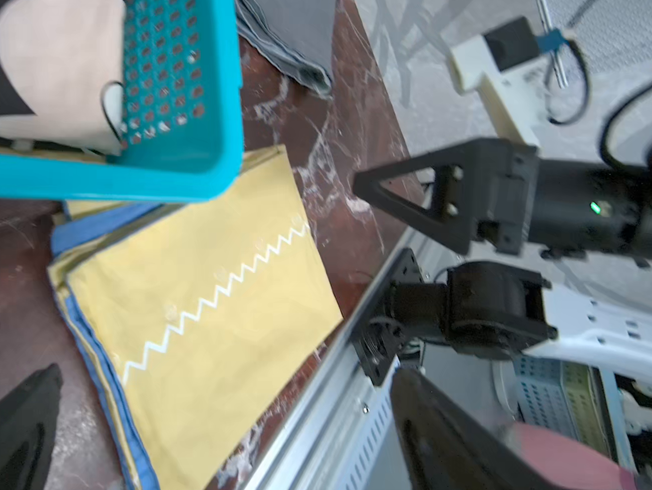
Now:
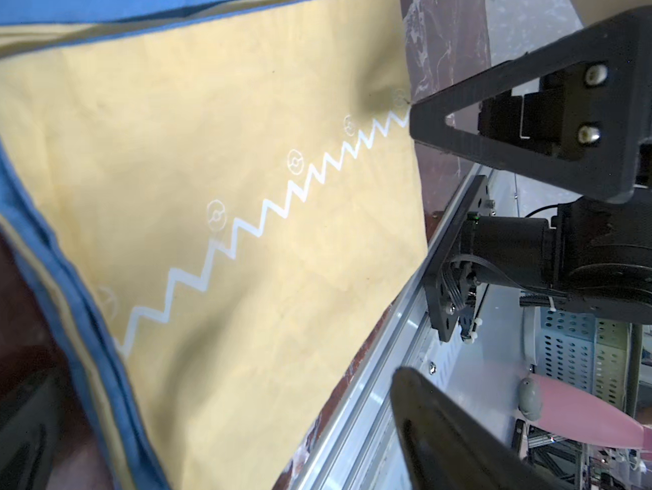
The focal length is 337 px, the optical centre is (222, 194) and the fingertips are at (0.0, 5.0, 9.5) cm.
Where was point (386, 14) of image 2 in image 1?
[278, 173]
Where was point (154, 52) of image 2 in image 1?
[134, 241]
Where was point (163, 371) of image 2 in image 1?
[143, 396]
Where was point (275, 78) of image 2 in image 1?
[201, 232]
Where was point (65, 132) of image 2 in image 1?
[97, 287]
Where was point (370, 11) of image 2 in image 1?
[265, 175]
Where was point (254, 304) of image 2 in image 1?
[197, 359]
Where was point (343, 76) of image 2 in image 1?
[252, 216]
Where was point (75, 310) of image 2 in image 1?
[101, 363]
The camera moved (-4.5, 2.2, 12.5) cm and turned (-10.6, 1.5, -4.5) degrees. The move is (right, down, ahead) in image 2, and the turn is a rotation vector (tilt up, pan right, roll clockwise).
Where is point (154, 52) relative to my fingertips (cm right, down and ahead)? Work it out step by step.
In image 1: (134, 241)
Lens distortion: small, but non-square pixels can throw off triangulation
Depth by eye ≈ 10.3 cm
Right of the camera ≈ -2.1 cm
Down from the camera ≈ -4.1 cm
Offset = (right, down, depth) − fingertips = (-2.1, -4.1, 10.3) − (0.0, 5.0, 9.5) = (-2.1, -9.1, 0.8) cm
If I closed now, would that point be between the fingertips? no
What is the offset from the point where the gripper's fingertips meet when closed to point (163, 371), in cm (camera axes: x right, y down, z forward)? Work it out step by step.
In image 1: (143, 396)
Lens distortion: small, but non-square pixels can throw off triangulation
Depth by eye ≈ 10.7 cm
Right of the camera ≈ -1.9 cm
Down from the camera ≈ 5.3 cm
Offset = (right, down, depth) − fingertips = (-1.9, 5.3, 10.7) − (0.0, 5.0, 9.5) = (-1.9, 0.3, 1.2) cm
If I closed now, would that point be between the fingertips? maybe
